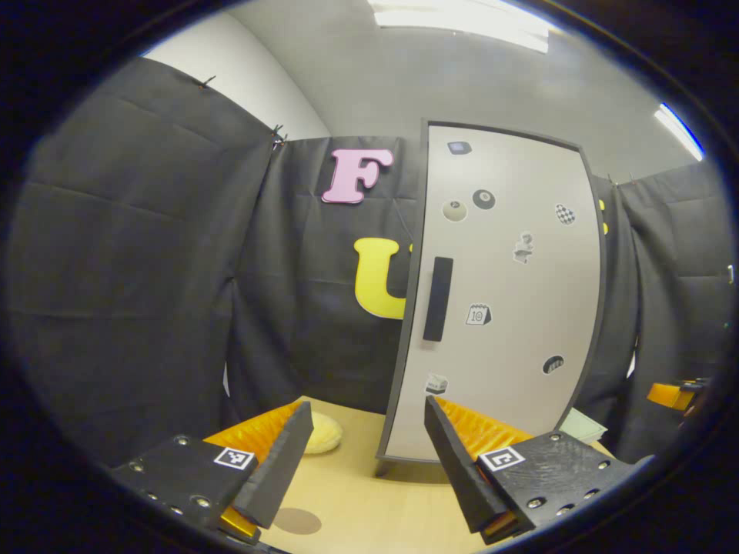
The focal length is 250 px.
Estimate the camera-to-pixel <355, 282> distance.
88.9 centimetres.
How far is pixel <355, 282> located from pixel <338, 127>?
229.9 centimetres.
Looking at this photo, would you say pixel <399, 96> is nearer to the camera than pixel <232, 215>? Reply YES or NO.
NO.
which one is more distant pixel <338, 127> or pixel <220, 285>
Pixel <338, 127>.
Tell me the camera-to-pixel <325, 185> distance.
98.6 centimetres.
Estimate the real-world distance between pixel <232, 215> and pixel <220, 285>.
32.8 centimetres.
